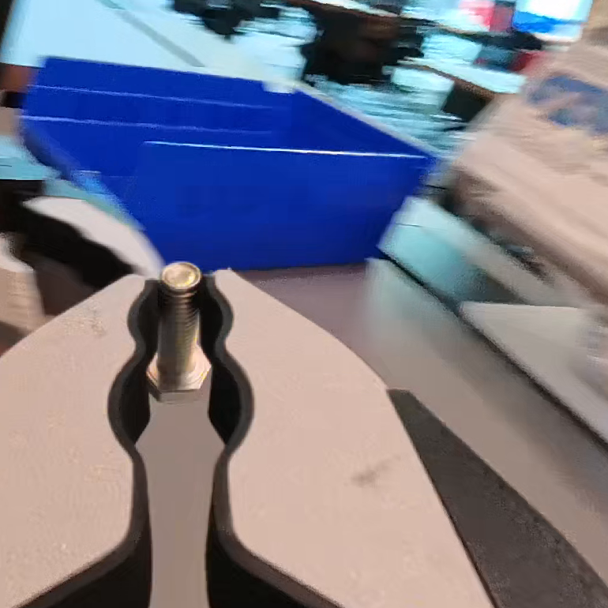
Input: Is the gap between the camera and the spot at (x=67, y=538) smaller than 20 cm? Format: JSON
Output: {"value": true}
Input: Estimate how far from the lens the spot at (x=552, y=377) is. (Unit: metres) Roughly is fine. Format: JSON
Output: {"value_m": 0.50}
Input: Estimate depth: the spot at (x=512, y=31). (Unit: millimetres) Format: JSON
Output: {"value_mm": 4155}
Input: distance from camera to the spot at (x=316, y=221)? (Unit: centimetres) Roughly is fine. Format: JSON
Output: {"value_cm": 51}
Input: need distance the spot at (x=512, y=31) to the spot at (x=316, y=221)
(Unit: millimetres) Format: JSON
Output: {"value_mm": 4120}
